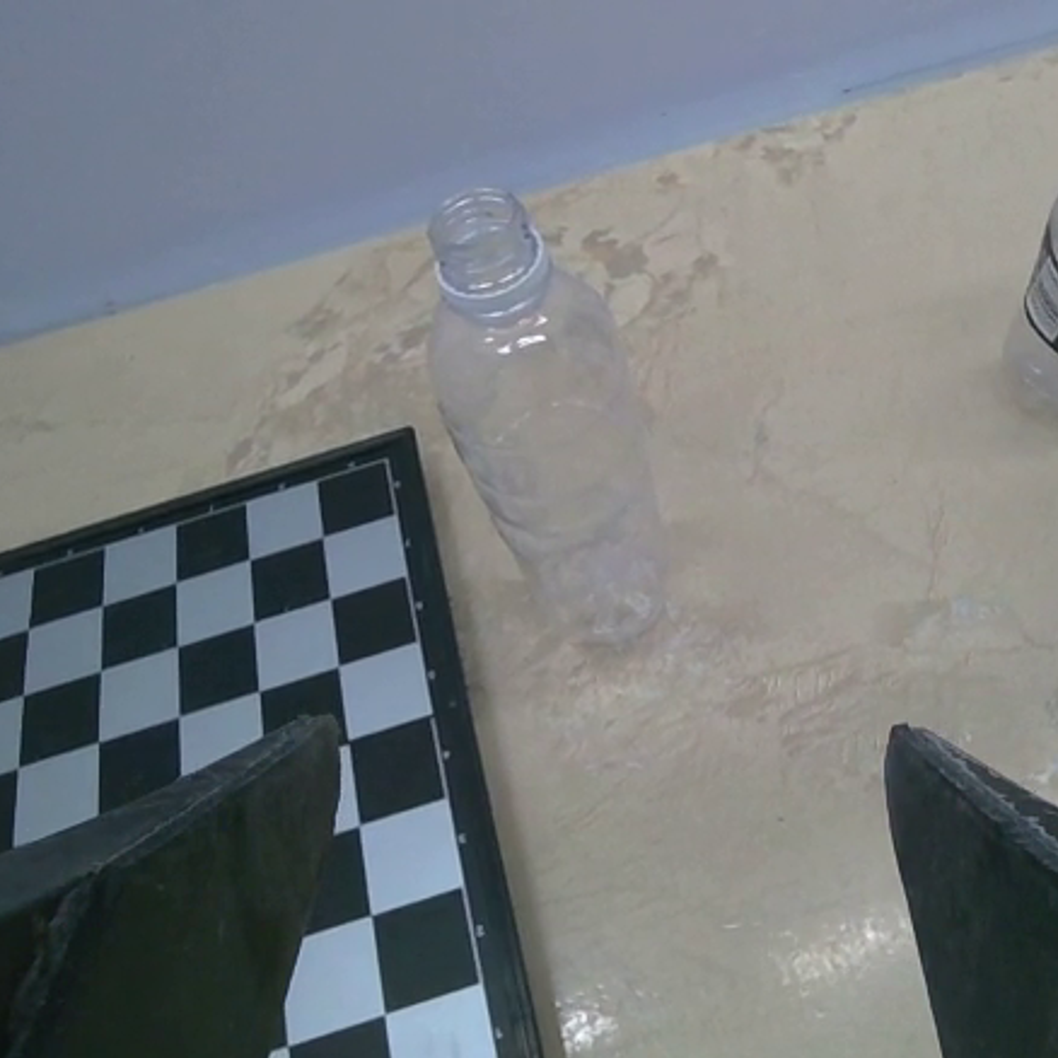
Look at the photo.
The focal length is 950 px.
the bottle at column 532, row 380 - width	2.5 inches
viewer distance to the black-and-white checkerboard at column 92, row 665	16.4 inches
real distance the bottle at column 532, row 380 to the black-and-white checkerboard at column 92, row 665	10.7 inches
